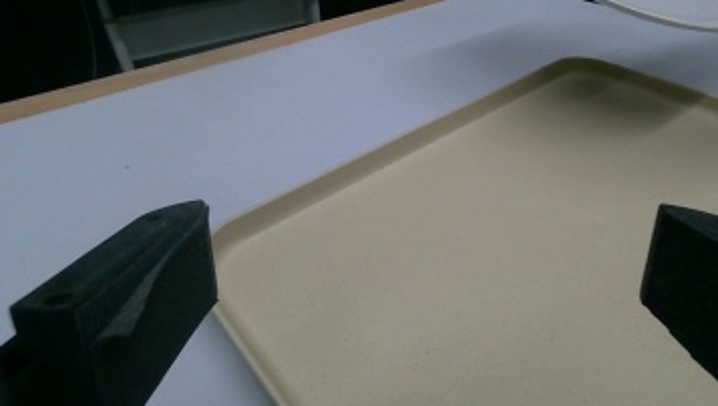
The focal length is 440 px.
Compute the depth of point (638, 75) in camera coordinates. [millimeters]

approximately 358 mm

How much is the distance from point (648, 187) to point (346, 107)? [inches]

approximately 8.9 in

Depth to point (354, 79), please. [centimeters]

approximately 40.2 cm

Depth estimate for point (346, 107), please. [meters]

approximately 0.362 m

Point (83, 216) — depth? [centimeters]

approximately 26.9 cm

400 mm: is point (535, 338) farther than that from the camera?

no

